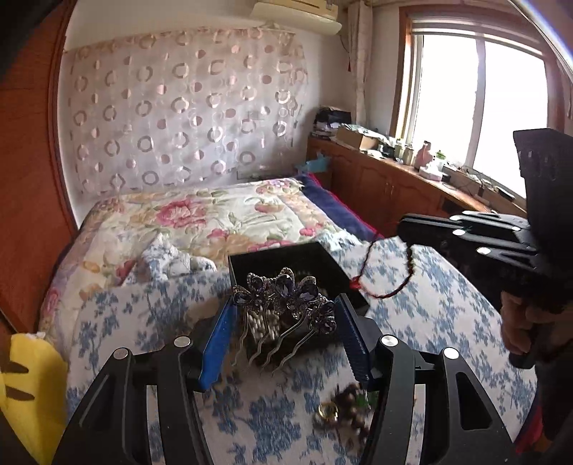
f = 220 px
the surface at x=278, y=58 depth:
149.4 centimetres
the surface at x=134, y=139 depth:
138.6 centimetres
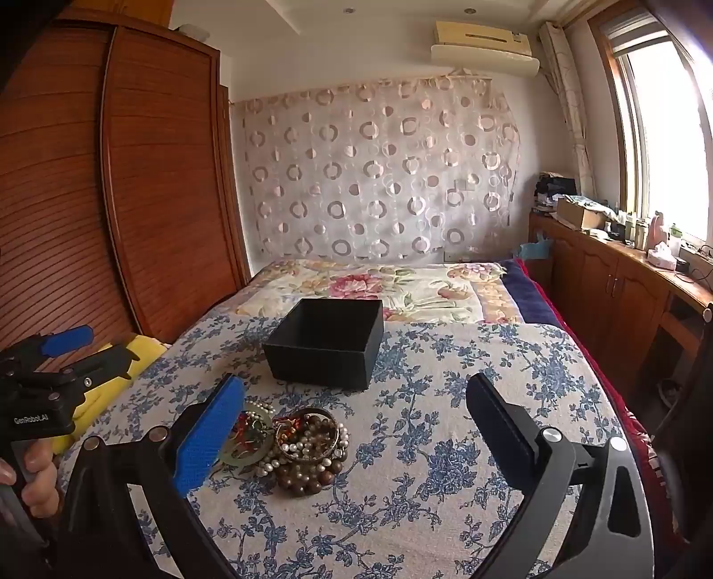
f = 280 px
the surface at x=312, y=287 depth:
134.9 centimetres
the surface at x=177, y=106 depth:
79.1 centimetres
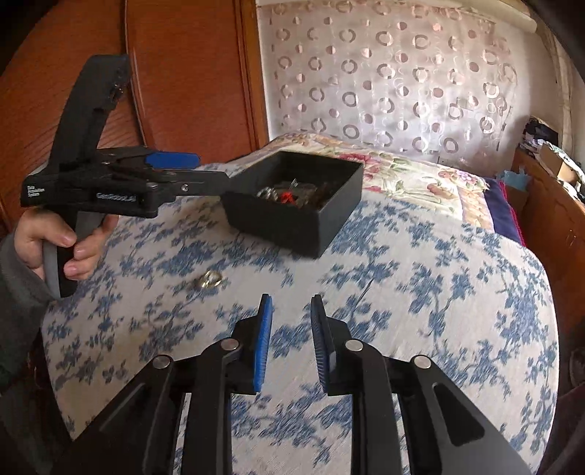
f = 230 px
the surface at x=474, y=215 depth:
70.5 centimetres
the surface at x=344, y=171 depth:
27.0 centimetres
